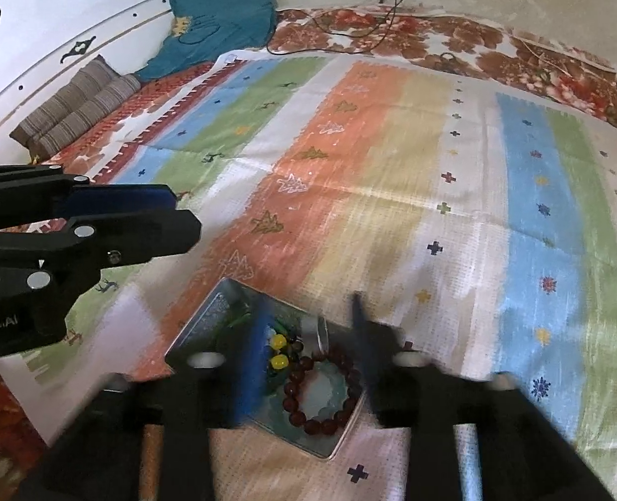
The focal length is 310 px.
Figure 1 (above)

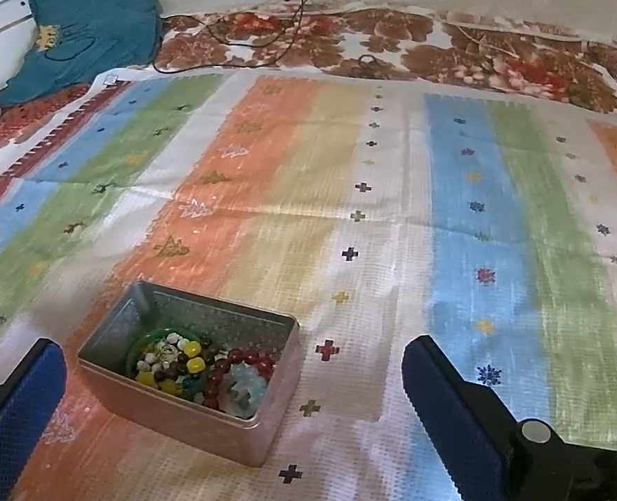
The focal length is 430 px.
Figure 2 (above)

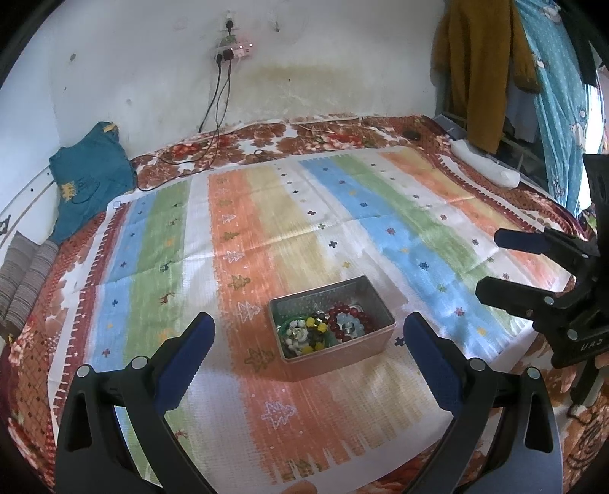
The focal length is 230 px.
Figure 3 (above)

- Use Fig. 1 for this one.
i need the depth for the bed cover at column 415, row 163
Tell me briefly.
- It's about 0.385 m away.
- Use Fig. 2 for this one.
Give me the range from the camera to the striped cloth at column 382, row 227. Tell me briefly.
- Approximately 0.465 m.
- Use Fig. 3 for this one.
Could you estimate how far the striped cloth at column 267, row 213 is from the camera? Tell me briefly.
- Depth: 0.547 m.
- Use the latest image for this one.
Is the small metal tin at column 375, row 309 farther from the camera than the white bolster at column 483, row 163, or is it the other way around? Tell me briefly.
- The white bolster is farther.
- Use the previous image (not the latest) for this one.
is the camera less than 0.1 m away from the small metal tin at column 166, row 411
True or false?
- false
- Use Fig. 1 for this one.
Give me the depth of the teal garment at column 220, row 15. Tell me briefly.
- Roughly 0.738 m from the viewpoint.
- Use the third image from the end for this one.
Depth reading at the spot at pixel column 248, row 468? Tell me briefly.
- That's 0.201 m.
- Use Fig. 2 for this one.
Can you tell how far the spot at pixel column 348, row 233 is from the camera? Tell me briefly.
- 0.459 m.
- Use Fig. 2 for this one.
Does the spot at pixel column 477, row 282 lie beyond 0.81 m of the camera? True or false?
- false
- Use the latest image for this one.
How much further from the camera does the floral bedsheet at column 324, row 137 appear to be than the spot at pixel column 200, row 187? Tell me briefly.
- The gap is 0.280 m.
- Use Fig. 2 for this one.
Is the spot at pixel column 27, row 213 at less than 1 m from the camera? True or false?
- true
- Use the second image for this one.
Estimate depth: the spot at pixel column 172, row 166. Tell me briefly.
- 0.571 m, roughly.
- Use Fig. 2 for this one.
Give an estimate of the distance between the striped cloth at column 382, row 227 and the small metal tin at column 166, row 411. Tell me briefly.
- Approximately 0.299 m.
